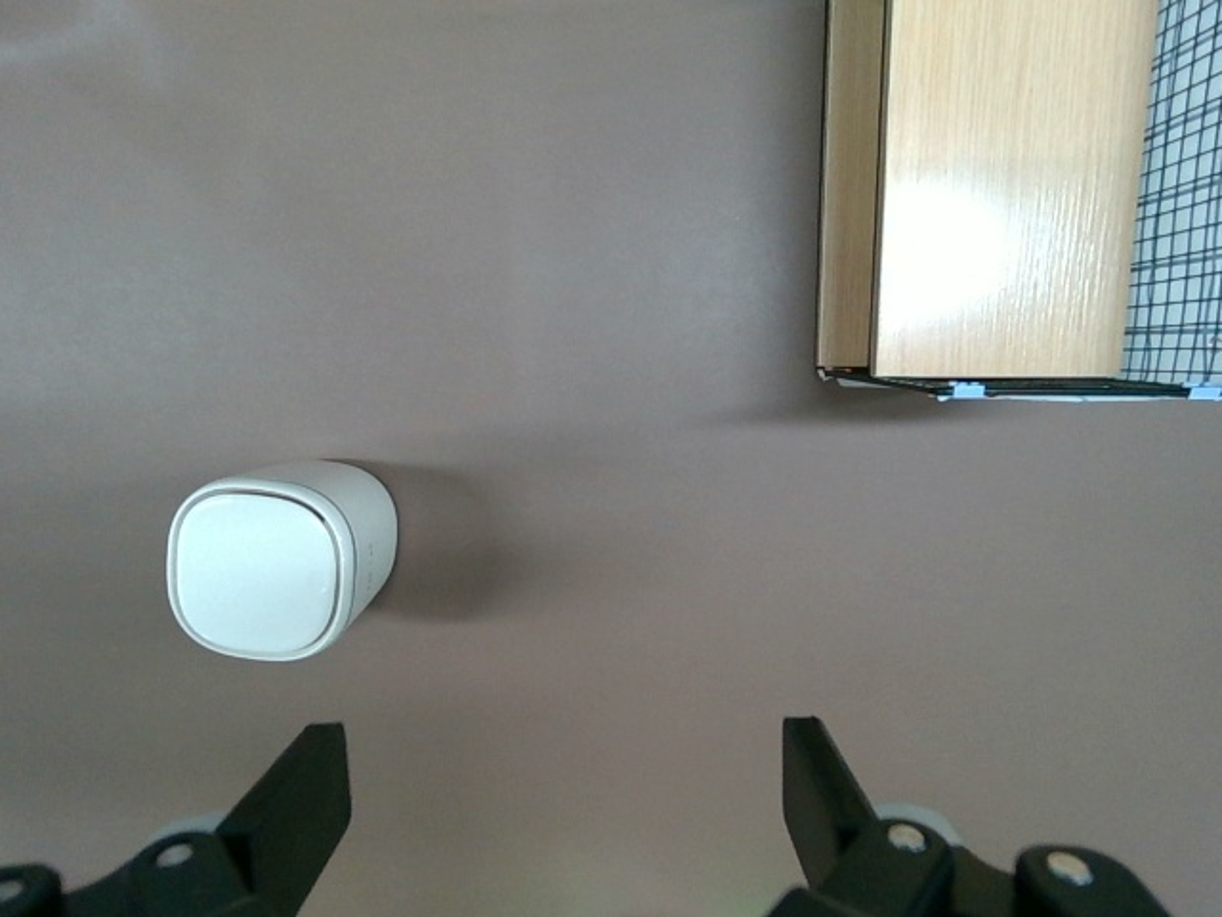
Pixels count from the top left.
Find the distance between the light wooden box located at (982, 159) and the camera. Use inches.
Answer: 17 inches.
